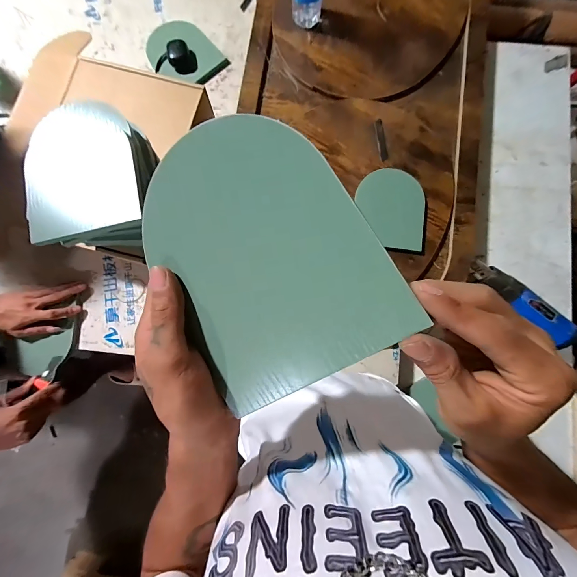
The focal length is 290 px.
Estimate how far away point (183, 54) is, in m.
0.655
